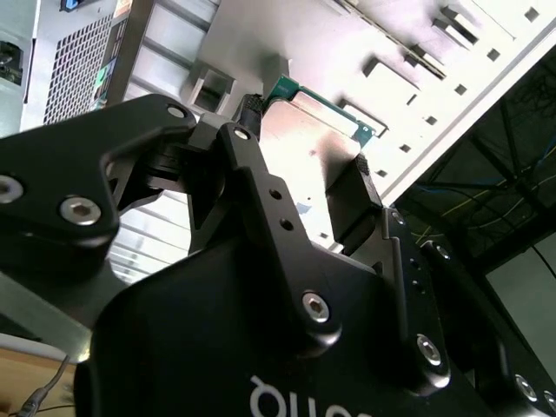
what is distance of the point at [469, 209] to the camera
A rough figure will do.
roughly 150 centimeters
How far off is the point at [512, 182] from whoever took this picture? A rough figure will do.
roughly 103 centimeters
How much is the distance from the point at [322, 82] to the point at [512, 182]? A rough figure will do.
roughly 97 centimeters
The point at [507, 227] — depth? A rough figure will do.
roughly 158 centimeters
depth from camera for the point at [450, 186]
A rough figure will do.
roughly 118 centimeters
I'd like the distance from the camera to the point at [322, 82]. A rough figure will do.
roughly 34 centimeters
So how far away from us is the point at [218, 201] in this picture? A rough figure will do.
roughly 10 centimeters
